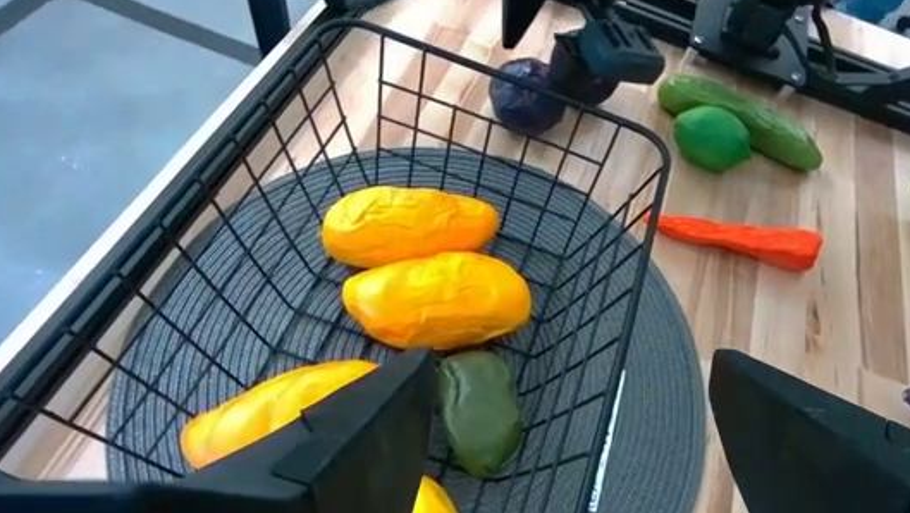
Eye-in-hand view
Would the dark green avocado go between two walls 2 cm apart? no
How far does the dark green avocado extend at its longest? about 6.9 cm
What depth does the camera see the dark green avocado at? about 30.9 cm
